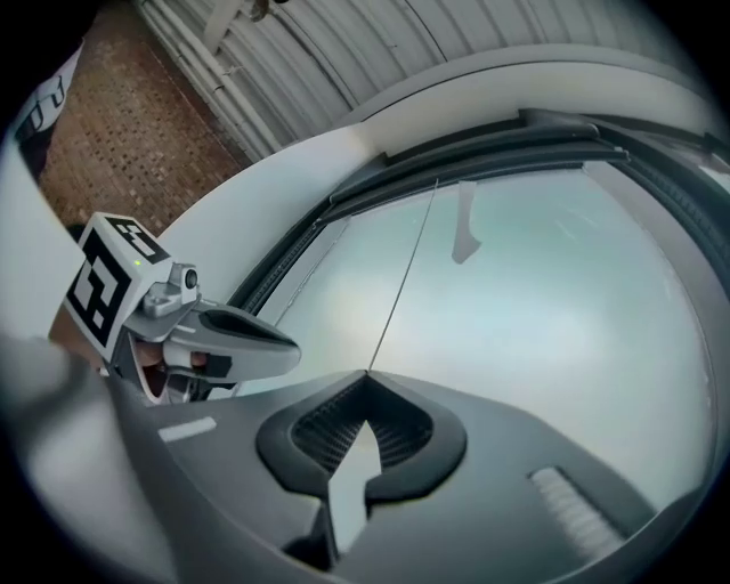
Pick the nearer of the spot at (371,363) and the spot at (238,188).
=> spot at (371,363)
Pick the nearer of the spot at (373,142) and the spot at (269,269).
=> spot at (269,269)
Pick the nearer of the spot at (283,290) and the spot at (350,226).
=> spot at (283,290)
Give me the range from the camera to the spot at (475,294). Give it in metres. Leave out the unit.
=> 0.19
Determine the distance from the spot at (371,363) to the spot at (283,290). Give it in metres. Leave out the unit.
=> 0.32
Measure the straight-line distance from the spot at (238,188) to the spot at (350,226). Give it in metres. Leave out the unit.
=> 0.37
